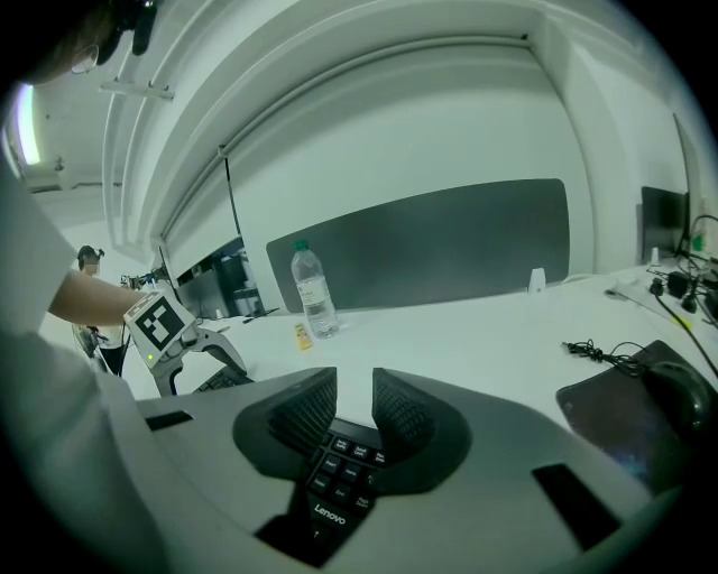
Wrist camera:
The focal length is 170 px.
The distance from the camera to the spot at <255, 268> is 938 mm.
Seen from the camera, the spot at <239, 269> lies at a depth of 1002 mm.
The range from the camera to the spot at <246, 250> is 926 mm.
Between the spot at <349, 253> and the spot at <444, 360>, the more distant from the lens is the spot at <349, 253>.
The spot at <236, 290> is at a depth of 1083 mm.
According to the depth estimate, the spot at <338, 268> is 432 mm from the camera.
